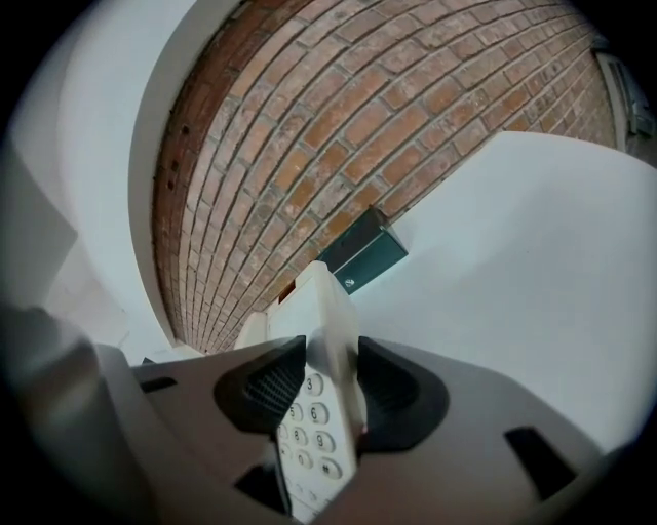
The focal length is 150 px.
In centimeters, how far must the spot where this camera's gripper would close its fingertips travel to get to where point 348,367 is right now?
2.9

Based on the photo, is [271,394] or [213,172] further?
[213,172]

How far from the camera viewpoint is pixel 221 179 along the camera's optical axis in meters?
0.350

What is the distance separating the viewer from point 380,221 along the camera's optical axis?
0.267m

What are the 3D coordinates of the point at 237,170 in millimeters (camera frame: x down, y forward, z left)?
(-243, 335, 244)

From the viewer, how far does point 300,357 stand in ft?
0.303

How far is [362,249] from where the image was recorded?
277 mm

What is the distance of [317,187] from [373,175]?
0.133 meters

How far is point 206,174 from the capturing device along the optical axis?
0.340 metres

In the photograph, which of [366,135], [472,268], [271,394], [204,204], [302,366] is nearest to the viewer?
[271,394]

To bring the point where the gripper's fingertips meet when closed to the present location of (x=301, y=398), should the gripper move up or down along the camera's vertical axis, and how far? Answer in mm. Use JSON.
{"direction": "down", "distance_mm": 45}

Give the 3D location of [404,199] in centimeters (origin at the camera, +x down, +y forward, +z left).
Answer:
(-15.8, 34.6, -18.2)

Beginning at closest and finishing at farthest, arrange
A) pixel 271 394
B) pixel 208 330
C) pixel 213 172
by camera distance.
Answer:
pixel 271 394
pixel 213 172
pixel 208 330

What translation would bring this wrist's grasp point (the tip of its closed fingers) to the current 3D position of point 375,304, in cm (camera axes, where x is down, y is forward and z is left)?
(2.3, 17.3, -9.0)

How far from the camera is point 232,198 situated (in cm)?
38.1

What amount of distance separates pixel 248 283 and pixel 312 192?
0.443 metres

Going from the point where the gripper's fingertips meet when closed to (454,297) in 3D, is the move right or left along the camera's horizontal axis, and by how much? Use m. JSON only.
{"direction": "right", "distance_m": 0.168}

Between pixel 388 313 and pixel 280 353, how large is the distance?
8.39 inches

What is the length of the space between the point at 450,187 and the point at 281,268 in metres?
0.529

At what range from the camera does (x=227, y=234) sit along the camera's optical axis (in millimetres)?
453

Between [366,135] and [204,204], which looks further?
[204,204]

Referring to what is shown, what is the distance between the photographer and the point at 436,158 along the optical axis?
277 mm

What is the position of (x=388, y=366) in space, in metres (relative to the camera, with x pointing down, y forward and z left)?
(0.049, 0.064, -0.027)

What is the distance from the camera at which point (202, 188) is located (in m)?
0.363

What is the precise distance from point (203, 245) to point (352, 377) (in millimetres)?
657

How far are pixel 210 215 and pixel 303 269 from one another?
0.355 m

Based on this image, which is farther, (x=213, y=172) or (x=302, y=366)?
(x=213, y=172)
